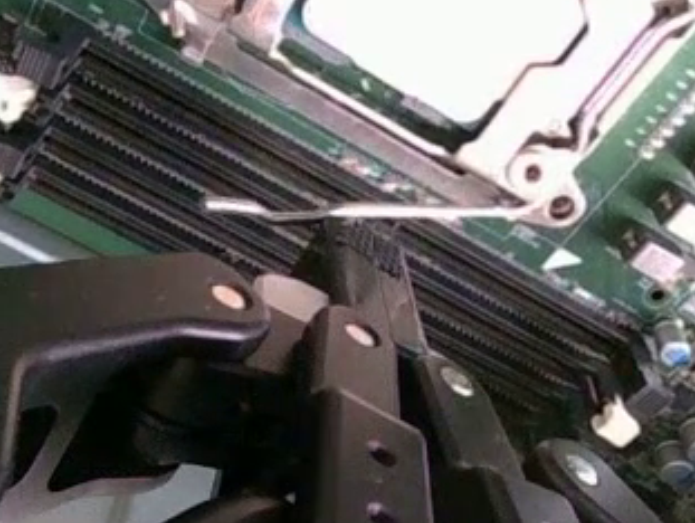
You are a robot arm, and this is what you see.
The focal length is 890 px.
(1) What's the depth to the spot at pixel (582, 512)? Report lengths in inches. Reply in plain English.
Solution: The spot at pixel (582, 512) sits 4.4 in from the camera.
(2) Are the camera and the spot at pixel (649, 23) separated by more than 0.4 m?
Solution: nope
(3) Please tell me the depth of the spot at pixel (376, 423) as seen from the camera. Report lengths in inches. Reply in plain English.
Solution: The depth of the spot at pixel (376, 423) is 3.9 in.
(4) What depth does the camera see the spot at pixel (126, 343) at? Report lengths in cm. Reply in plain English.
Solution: The camera sees the spot at pixel (126, 343) at a depth of 9.7 cm.
